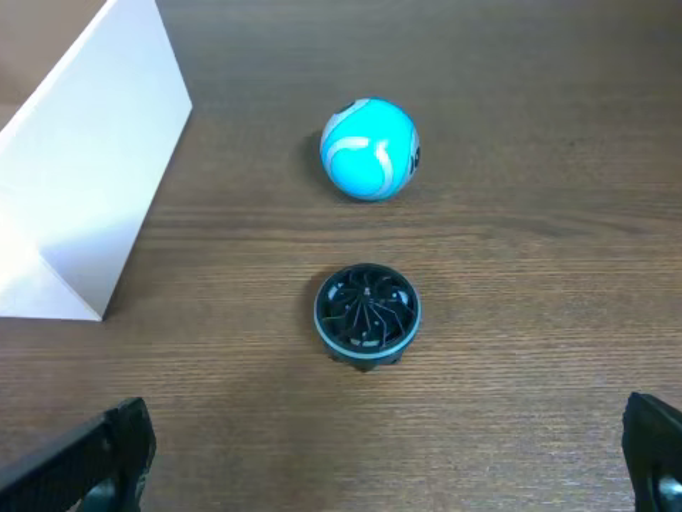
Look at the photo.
> In terms of depth, which comes first from the camera: point x=313, y=97 or point x=675, y=209?
point x=675, y=209
> Point x=30, y=435 or point x=276, y=199, farther from camera?
point x=276, y=199
> Determine whether point x=634, y=471 is positioned farther from the camera than point x=348, y=260. (yes/no)
no
> If I'm looking through this camera, how far away is point x=388, y=275 (m)?
0.237 metres
